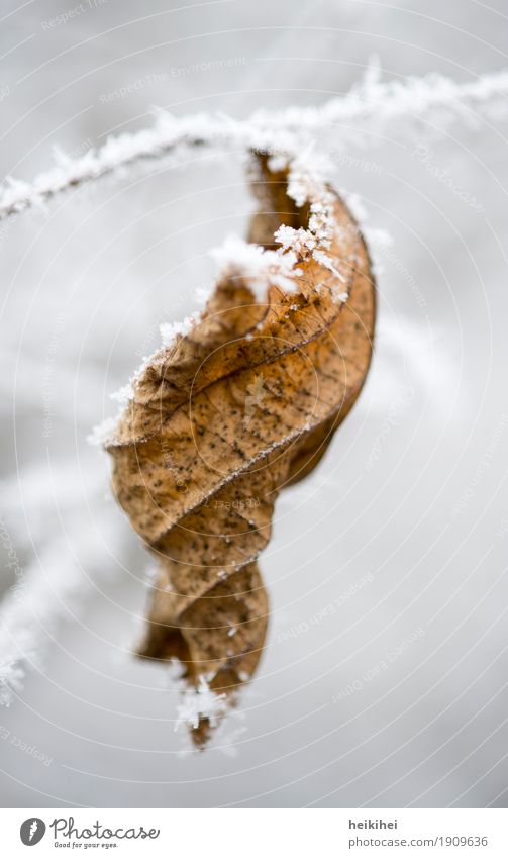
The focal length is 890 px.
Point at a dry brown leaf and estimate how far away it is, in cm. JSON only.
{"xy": [243, 424], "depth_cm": 8.3}
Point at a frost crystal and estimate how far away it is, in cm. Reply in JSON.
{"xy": [200, 705], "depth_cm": 10.2}
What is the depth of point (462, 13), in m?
0.123
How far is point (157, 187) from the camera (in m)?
0.122
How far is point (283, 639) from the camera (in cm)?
12.7
